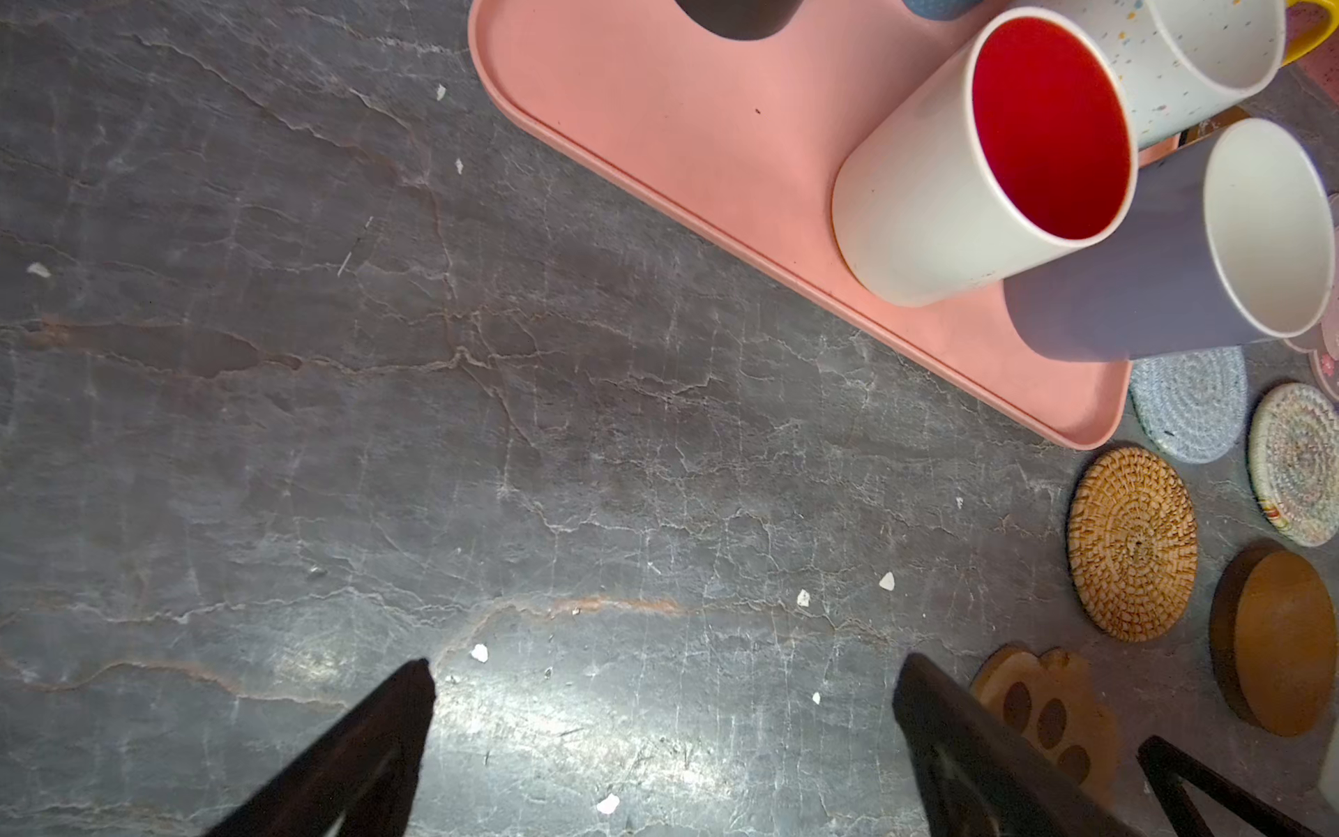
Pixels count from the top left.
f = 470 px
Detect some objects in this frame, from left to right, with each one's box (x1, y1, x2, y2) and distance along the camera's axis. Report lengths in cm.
- pink tray: [469, 0, 1130, 449], 22.8 cm
- white mug: [833, 8, 1137, 307], 21.7 cm
- wooden paw coaster: [971, 644, 1119, 807], 25.4 cm
- woven rattan coaster: [1068, 447, 1197, 642], 28.2 cm
- light blue woven coaster: [1130, 347, 1248, 464], 30.3 cm

